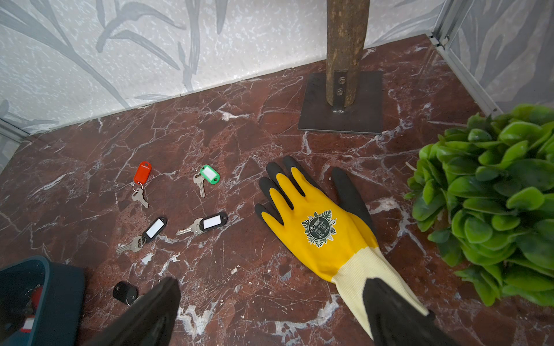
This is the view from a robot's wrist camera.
How far are the pincers' tips from the red-tagged key at (145, 167) in centimetres?
Answer:
approximately 40.9 centimeters
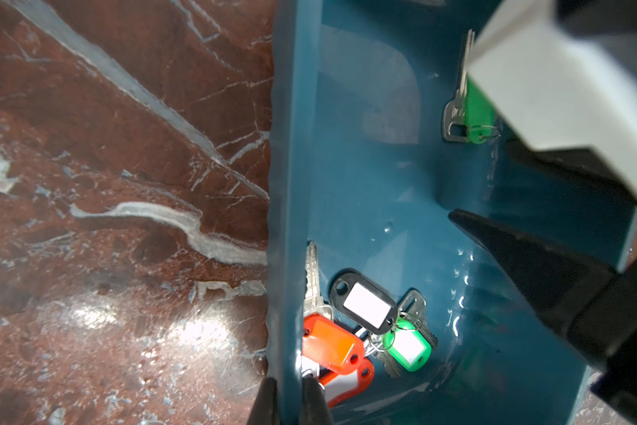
How far are the pincers' tips from the black-tagged key at (357, 296) in centimetres?
Answer:
approximately 6.8 centimeters
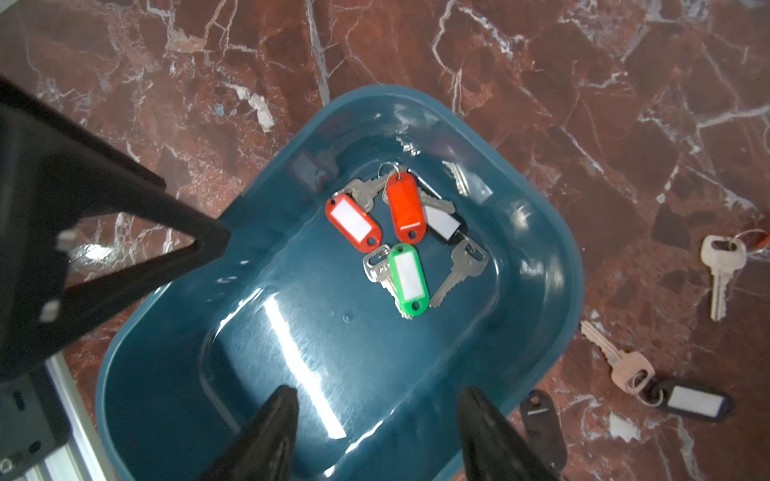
How far are the pincers' tips from the white tag at (349, 217) in centimetres?
Answer:
approximately 12.4 centimeters
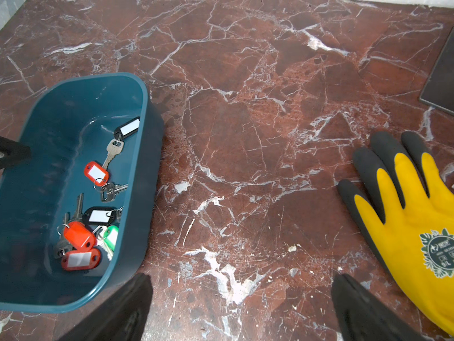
How far are the pincers' tips from the yellow glove in centimetres?
Answer:
approximately 20.6 centimeters
